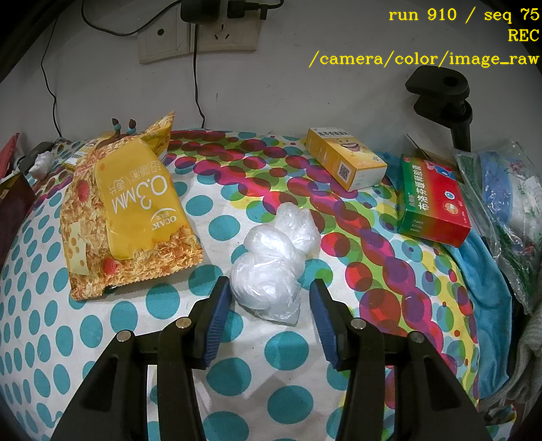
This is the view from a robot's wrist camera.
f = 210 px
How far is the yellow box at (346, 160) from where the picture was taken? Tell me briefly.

Depth: 186 millimeters.

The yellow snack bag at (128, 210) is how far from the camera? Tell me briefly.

Looks like 109 millimeters.

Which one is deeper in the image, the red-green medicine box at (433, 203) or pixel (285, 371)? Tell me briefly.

Looks like the red-green medicine box at (433, 203).

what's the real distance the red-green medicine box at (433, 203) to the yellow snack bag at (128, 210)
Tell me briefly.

Roughly 240 millimeters.

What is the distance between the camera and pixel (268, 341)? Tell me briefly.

Looks like 107 millimeters.

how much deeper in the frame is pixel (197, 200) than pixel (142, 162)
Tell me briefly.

My estimate is 63 millimeters.

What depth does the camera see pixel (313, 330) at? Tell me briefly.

The camera is 113 millimeters from pixel (313, 330).

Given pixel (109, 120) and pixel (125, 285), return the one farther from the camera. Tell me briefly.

Pixel (109, 120).

